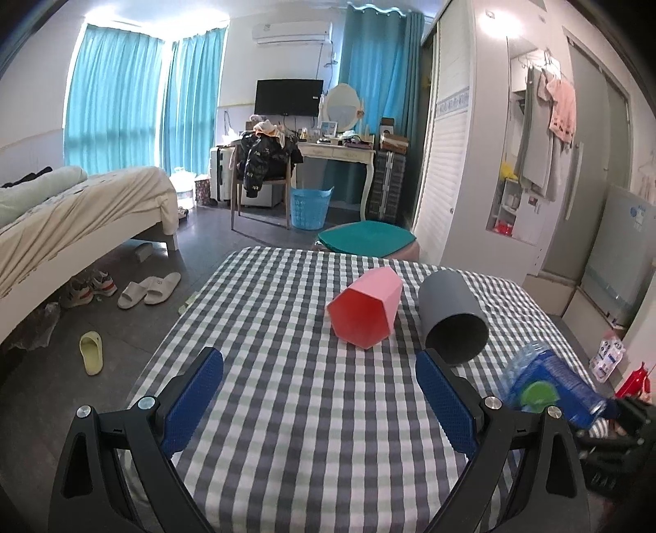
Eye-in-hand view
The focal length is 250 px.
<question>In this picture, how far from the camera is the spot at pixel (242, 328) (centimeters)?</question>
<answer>~26.1 cm</answer>
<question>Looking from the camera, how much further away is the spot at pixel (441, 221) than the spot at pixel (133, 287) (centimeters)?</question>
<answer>~22.2 cm</answer>
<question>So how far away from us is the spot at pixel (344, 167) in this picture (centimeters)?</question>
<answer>~243.2 cm</answer>
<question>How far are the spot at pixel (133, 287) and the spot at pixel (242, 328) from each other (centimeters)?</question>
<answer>~117.3 cm</answer>
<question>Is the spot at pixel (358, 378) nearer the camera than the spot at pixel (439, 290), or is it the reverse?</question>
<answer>the spot at pixel (358, 378)</answer>
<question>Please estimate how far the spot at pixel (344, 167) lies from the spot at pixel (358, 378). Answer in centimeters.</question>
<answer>~256.0 cm</answer>
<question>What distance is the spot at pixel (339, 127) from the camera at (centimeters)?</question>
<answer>~222.2 cm</answer>
